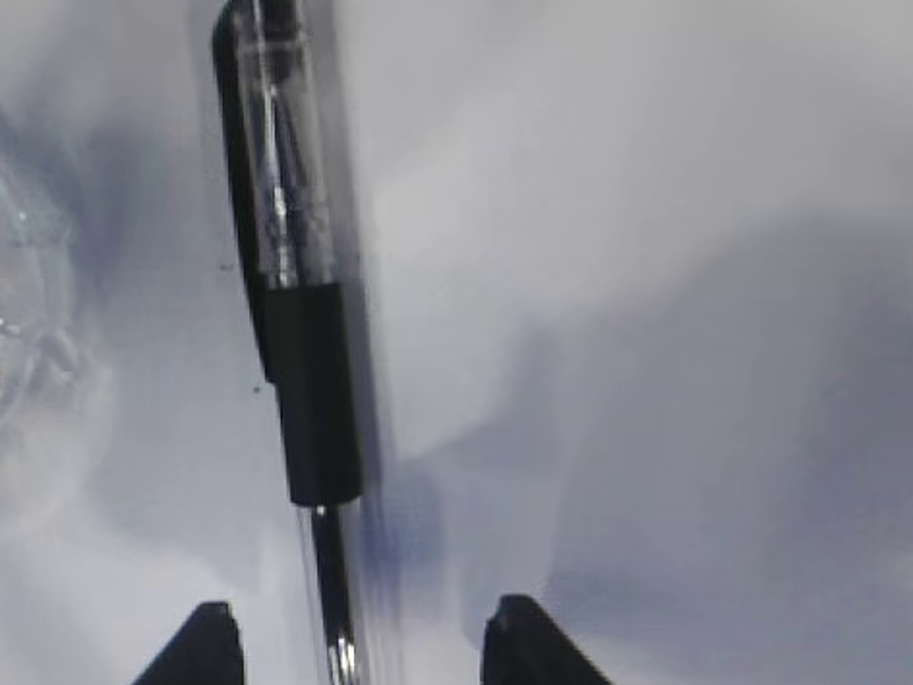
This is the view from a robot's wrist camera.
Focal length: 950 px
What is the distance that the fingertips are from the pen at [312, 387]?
3.1 centimetres
